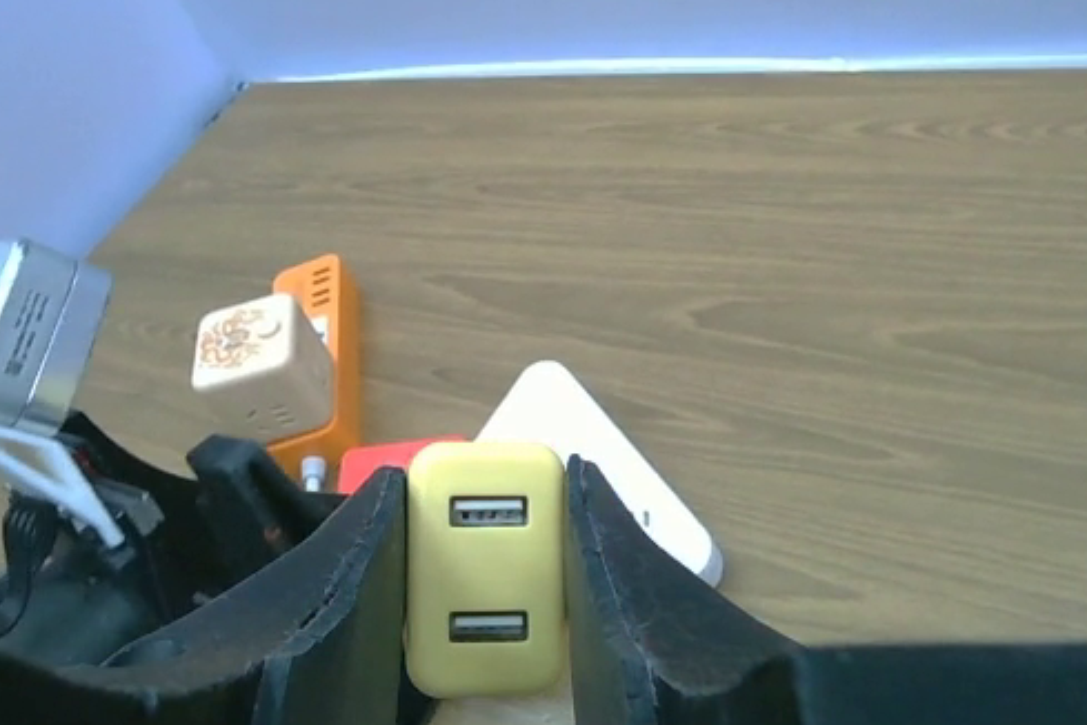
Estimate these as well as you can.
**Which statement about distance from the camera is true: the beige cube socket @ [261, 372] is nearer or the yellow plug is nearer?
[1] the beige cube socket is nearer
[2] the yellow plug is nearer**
[2] the yellow plug is nearer

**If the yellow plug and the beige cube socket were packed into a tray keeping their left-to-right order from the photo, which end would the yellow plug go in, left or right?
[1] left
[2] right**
[2] right

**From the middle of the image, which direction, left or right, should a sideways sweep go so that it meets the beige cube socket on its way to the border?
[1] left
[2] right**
[1] left

